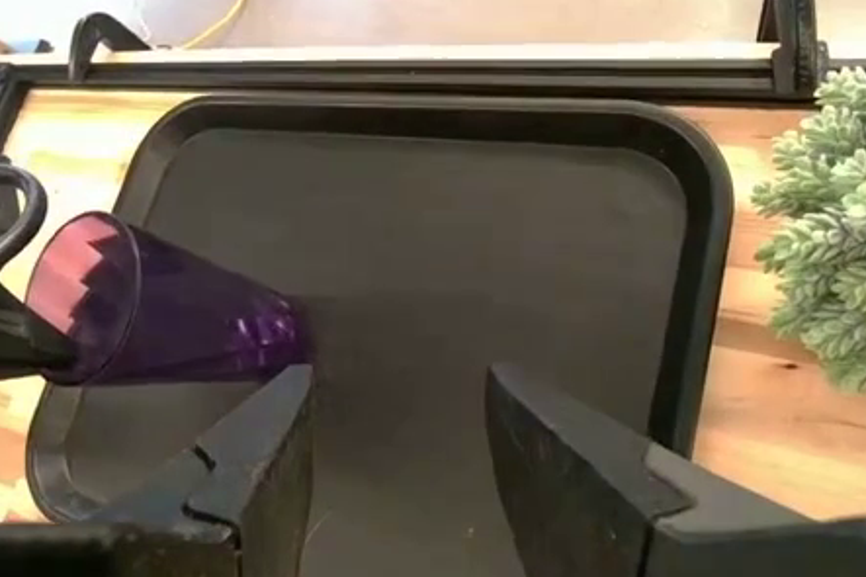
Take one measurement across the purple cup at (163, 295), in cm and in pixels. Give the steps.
Actual size ≈ 15.5 cm
Opposite edges: (26, 300), (274, 292)
Size in pixels = sqrt((274 - 26)^2 + (300 - 292)^2) = 248 px
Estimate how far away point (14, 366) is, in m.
0.32
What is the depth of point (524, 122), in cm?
40.9
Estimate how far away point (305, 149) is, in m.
0.50
